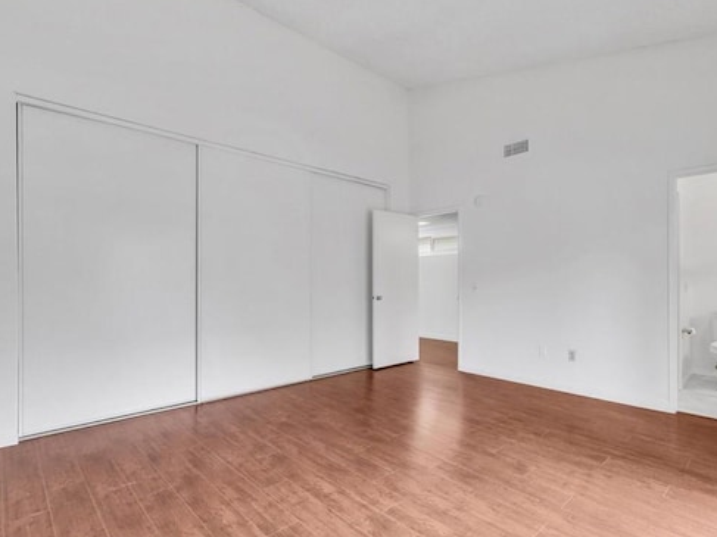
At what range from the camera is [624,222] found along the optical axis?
143 inches

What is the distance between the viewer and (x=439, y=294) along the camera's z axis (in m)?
8.19

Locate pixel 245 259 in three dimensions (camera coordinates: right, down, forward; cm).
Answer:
(-113, -8, 421)

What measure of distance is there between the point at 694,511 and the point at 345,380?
11.1 ft

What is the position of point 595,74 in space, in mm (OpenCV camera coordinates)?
(2438, -1986, 3915)

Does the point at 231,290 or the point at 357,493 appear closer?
the point at 357,493

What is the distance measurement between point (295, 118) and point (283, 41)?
789 mm

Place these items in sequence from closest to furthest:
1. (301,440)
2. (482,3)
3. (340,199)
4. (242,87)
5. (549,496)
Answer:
(549,496), (301,440), (482,3), (242,87), (340,199)

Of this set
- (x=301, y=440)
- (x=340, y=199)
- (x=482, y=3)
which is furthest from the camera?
(x=340, y=199)

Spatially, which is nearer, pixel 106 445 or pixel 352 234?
pixel 106 445

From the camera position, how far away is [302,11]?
4.11 metres

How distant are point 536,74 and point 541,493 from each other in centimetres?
424

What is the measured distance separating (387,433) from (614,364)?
7.82ft

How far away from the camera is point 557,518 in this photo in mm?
1874

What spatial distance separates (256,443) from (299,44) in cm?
411

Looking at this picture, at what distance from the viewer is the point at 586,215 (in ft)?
12.8

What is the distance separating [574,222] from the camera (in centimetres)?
399

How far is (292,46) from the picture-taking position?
4.53 m

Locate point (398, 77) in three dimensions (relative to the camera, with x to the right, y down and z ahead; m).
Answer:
(0.56, -2.54, 5.35)

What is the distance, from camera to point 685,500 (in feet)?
6.43

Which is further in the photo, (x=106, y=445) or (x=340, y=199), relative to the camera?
(x=340, y=199)

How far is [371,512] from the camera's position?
202 centimetres

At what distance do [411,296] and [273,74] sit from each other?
3.19 meters
